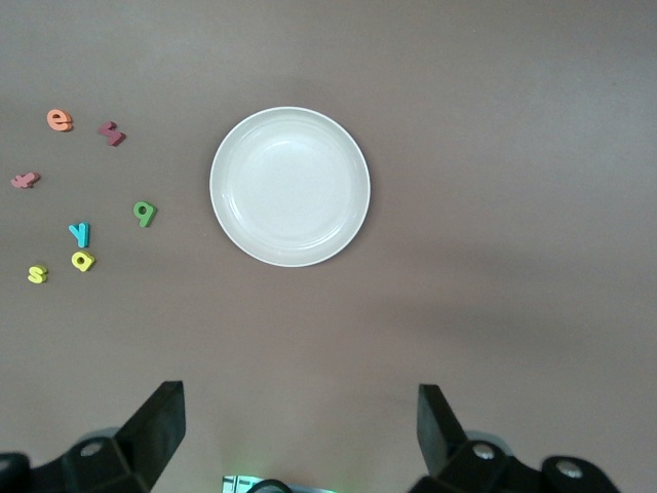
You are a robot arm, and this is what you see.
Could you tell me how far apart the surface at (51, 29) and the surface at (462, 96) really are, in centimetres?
about 50.1 centimetres
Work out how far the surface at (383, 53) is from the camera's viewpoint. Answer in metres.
about 0.470 metres
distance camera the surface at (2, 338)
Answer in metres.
about 0.591 metres
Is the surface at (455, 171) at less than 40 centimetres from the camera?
no
